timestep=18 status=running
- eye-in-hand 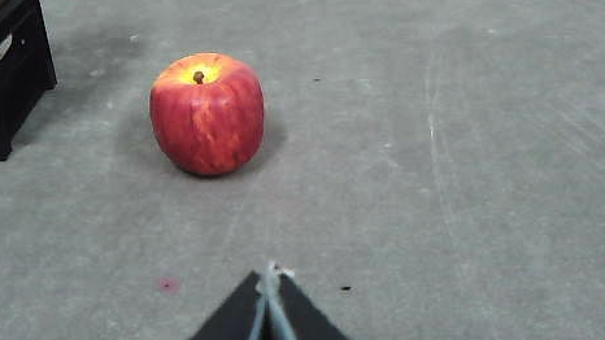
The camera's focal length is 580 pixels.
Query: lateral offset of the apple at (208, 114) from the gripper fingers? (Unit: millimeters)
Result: 37 millimeters to the left
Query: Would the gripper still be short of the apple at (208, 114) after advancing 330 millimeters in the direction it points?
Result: no
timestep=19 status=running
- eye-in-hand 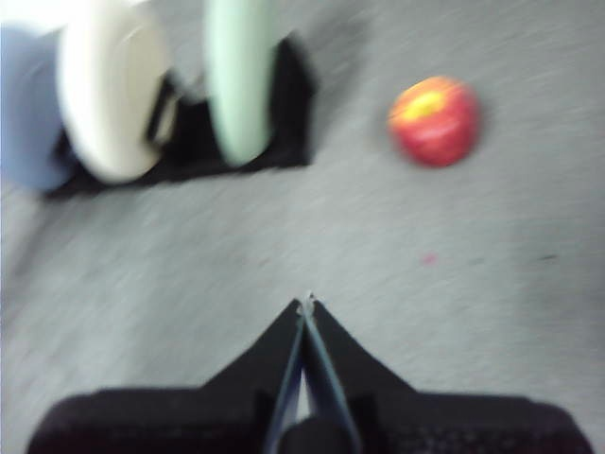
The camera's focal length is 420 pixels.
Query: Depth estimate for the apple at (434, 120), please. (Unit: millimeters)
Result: 355 millimeters
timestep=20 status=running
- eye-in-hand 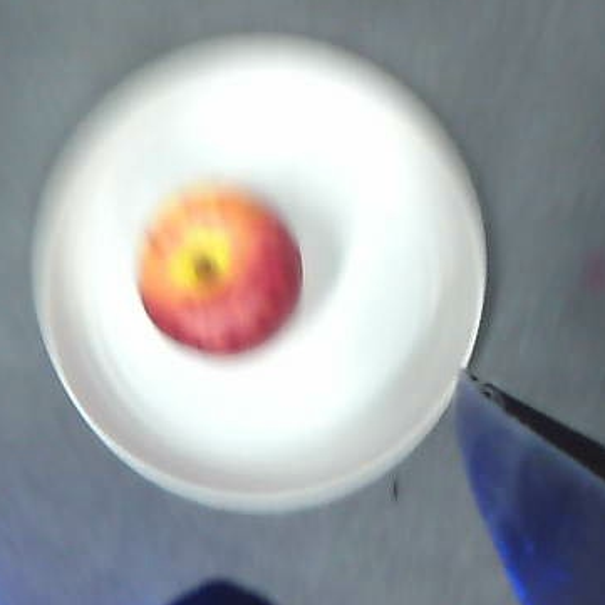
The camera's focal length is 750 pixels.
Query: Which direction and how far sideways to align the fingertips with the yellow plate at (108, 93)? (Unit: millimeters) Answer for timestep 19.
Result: 183 millimeters to the left
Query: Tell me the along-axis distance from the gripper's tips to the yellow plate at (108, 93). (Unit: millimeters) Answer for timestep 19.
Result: 293 millimeters
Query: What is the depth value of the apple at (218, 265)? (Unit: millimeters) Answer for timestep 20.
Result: 308 millimeters
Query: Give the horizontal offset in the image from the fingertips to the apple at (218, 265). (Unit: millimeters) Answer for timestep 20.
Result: 3 millimeters to the right
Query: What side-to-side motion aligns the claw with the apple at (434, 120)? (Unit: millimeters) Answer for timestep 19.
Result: 104 millimeters to the right
